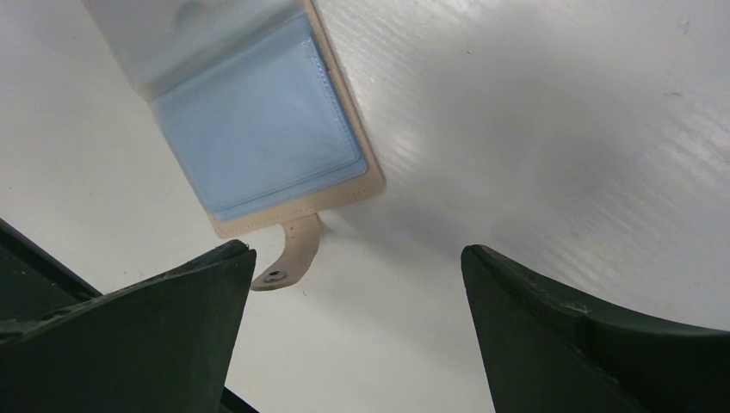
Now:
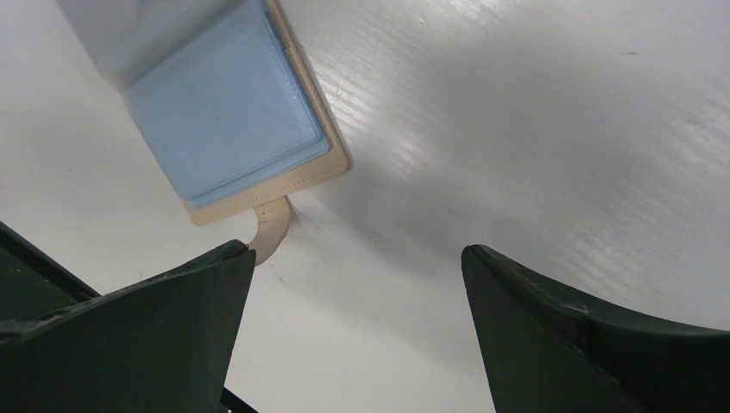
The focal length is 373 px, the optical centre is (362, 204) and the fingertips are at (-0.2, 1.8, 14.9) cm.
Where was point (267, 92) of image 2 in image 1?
[306, 112]
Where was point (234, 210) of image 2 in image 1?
[261, 224]
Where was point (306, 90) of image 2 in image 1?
[347, 112]
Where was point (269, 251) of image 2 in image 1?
[299, 269]
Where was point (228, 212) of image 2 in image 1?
[255, 225]
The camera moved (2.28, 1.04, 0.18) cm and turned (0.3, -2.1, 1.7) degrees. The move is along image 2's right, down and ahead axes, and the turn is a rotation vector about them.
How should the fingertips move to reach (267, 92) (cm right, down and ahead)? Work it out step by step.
Same point in image 1: (306, 112)
Lens distortion: small
Corrected for the turn = (306, 112) rotated by (-0.3, 2.1, -1.7) degrees = (317, 116)
Parallax in x = 317 - 267 = 50 px
Pixels from centre = 317 - 362 = -45 px
Depth = (focal length * move right - pixels from centre * move ahead) / parallax = (373 * 2.28 - (-45) * 0.18) / 50 = (850.44 - (-8.1)) / 50 = 858.54 / 50 = 17.2 cm
Right of the camera = (x - centre x) * depth / focal length = (267 - 362) * 17.2 / 373 = -4.4 cm
Down from the camera = (y - centre y) * depth / focal length = (92 - 204) * 17.2 / 373 = -5.2 cm
Offset = (right, down, depth) - fingertips = (-4.4, -5.2, 17.2) - (-0.2, 1.8, 14.9) = (-4.2, -7.0, 2.3) cm
Between the fingers? no
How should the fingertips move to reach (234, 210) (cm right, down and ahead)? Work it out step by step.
Same point in image 1: (261, 224)
Lens distortion: small
Corrected for the turn = (261, 224) rotated by (-0.3, 2.1, -1.7) degrees = (276, 229)
Parallax in x = 276 - 234 = 42 px
Pixels from centre = 276 - 362 = -86 px
Depth = (focal length * move right - pixels from centre * move ahead) / parallax = (373 * 2.28 - (-86) * 0.18) / 42 = (850.44 - (-15.48)) / 42 = 865.92 / 42 = 20.6 cm
Right of the camera = (x - centre x) * depth / focal length = (234 - 362) * 20.6 / 373 = -7.1 cm
Down from the camera = (y - centre y) * depth / focal length = (210 - 204) * 20.6 / 373 = 0.3 cm
Offset = (right, down, depth) - fingertips = (-7.1, 0.3, 20.6) - (-0.2, 1.8, 14.9) = (-6.9, -1.5, 5.7) cm
Between the fingers? no
